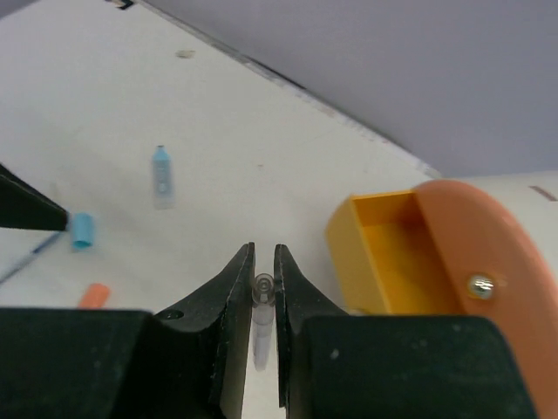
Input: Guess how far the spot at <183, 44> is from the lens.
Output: 24.3 inches or so.
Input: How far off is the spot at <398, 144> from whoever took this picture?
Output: Its depth is about 24.6 inches.
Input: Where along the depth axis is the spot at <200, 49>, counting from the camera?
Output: I'd estimate 24.4 inches.
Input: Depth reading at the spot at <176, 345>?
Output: Somewhere near 1.8 inches.
